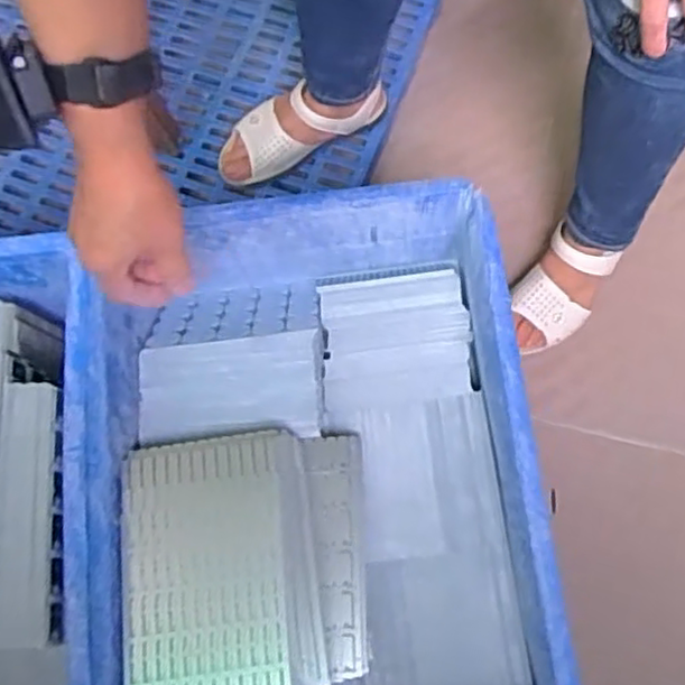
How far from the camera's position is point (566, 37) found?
1115 millimetres

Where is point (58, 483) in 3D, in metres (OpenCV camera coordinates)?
(-0.217, 0.109, 0.621)

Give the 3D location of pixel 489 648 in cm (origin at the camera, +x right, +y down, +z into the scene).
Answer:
(12.7, 26.1, 64.1)

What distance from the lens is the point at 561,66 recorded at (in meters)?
1.11

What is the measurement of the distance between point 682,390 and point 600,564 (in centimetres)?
24.4

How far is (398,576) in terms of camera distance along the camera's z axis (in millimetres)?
668

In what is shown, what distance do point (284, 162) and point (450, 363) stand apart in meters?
0.40

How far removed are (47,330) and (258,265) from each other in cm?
20.3

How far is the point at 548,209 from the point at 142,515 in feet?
2.17

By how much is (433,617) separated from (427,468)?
0.13 metres

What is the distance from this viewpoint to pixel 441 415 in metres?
0.70

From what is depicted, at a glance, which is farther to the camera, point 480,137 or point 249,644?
point 480,137

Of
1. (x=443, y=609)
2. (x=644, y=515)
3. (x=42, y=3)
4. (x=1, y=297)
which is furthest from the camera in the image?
(x=644, y=515)

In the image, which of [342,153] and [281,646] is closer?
[281,646]

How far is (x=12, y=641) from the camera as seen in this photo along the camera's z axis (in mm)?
570

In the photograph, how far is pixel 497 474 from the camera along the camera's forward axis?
67.4 cm

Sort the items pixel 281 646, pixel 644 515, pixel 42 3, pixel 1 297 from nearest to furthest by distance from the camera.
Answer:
pixel 42 3
pixel 281 646
pixel 1 297
pixel 644 515

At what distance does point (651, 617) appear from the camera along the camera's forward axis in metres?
0.86

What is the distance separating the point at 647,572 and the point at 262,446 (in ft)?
1.72

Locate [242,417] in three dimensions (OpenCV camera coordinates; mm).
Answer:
(-86, 67, 692)

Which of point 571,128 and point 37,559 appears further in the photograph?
point 571,128

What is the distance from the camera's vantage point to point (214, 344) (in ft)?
2.36

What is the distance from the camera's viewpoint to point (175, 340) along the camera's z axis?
0.72m
